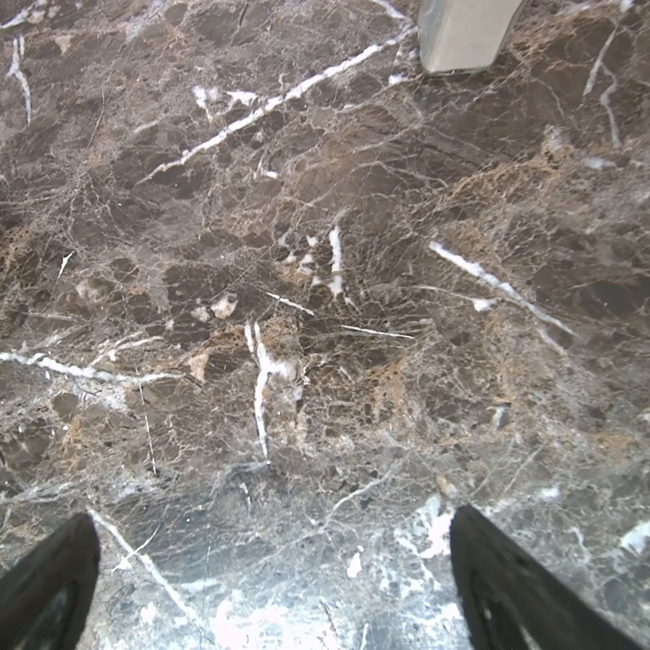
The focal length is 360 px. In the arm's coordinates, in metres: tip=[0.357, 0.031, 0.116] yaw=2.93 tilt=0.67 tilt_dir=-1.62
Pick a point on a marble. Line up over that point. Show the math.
Marble: pixel (362, 294)
Where the gripper would land: (298, 464)
Error right in the picture ≈ 0.037 m
Error up in the picture ≈ 0.088 m
Picture right, in the arm's axes = (cos(yaw), sin(yaw)) = (cos(2.93), sin(2.93)) = (-0.978, 0.210)
Picture up, in the arm's axes = (-sin(yaw), cos(yaw)) = (-0.210, -0.978)
Move = error right × picture right + error up × picture up = 0.037 × (-0.978, 0.210) + 0.088 × (-0.210, -0.978) = (-0.055, -0.078) m
Goal = tip + move = (0.357, 0.031) + (-0.055, -0.078) = (0.302, -0.047) m
Length of the move = √((-0.055)² + (-0.078)²) = 0.095 m
Lined up before the move (within 0.02 m)? 0.095 ≥ 0.02, so no
